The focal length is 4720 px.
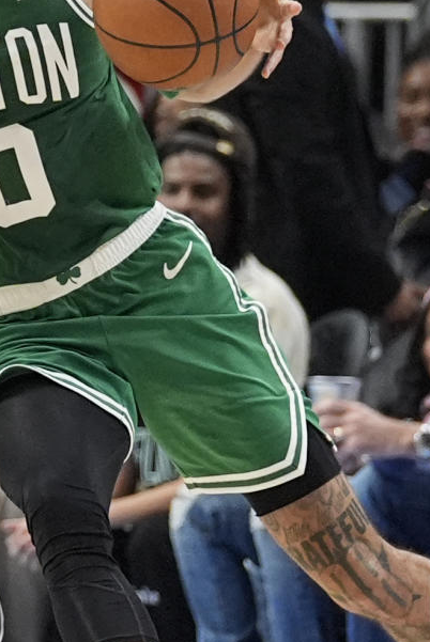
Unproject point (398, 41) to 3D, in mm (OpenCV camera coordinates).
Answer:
(751, -1148, 19366)

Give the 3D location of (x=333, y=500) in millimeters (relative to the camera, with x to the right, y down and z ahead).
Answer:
(221, 335, 8821)

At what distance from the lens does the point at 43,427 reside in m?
8.43

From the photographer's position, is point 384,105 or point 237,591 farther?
point 384,105

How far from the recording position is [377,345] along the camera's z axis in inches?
598

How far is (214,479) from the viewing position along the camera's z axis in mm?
8847

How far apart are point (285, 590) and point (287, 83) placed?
308 centimetres

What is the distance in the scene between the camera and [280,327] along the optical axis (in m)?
13.6

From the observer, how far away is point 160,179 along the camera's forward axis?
9.12m

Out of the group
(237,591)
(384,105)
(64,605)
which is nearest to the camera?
(64,605)

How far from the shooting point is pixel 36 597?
46.8 feet

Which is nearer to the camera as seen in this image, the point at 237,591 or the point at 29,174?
the point at 29,174

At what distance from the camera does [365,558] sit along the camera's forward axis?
8870mm

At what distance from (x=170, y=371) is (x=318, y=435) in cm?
37

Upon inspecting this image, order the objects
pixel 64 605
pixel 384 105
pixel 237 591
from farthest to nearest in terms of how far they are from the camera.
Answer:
pixel 384 105, pixel 237 591, pixel 64 605

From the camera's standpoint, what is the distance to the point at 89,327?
8778 mm

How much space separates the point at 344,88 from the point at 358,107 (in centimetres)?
23

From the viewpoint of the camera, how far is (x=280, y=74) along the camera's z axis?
1564 cm

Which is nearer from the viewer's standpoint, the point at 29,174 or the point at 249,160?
the point at 29,174

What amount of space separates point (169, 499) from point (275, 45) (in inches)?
215

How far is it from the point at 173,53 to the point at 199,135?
5604mm

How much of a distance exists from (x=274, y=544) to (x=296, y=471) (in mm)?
4399

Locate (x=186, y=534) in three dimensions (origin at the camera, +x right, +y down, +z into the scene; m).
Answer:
(-0.08, 0.61, 13.45)
